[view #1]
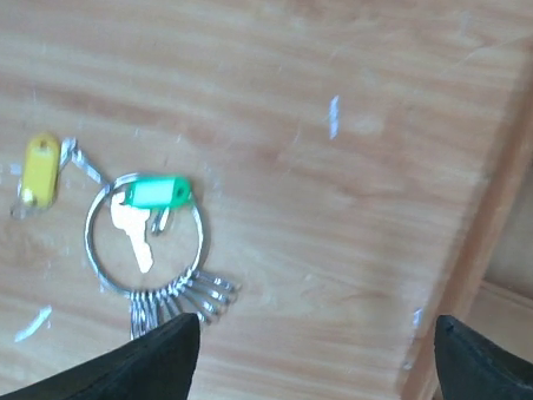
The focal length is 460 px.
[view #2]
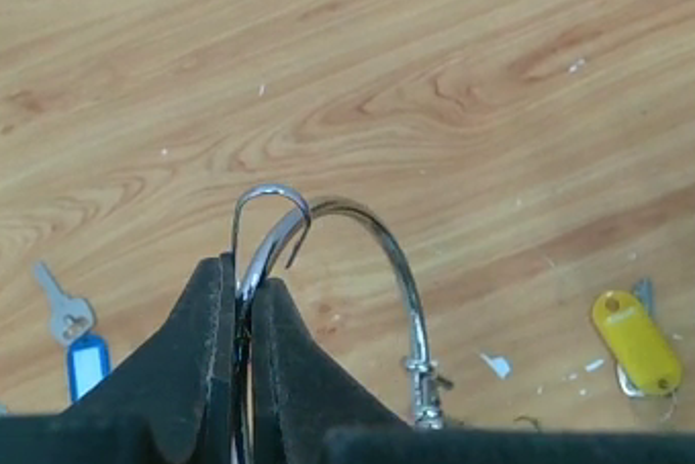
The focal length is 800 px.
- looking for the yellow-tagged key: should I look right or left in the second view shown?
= right
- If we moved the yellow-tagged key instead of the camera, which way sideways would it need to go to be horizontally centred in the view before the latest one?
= right
